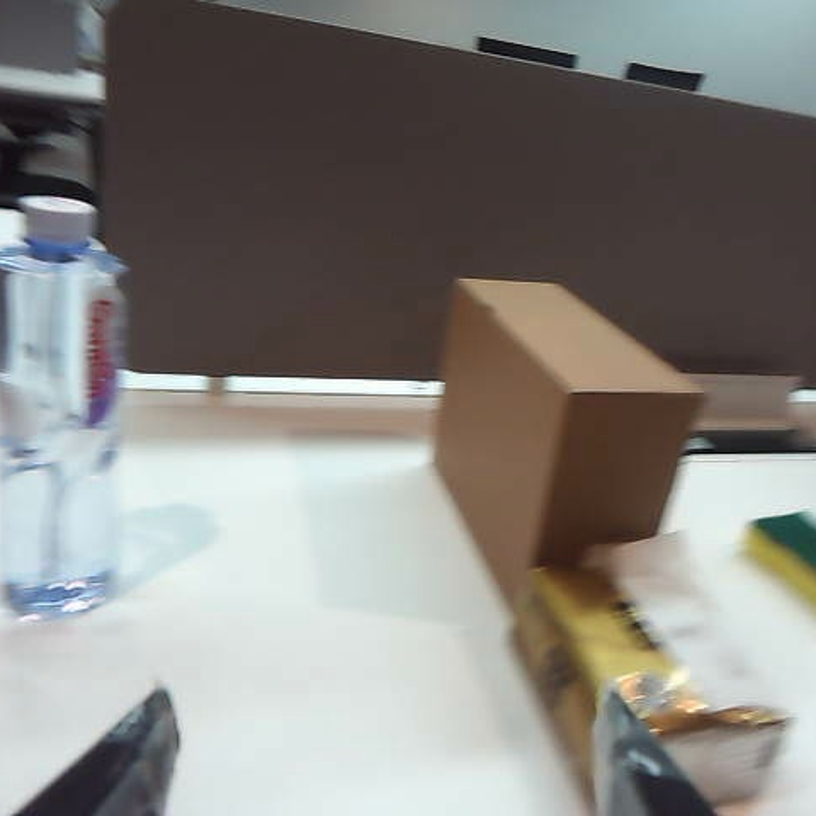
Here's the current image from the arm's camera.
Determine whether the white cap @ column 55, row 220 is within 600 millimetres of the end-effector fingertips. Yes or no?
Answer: Yes
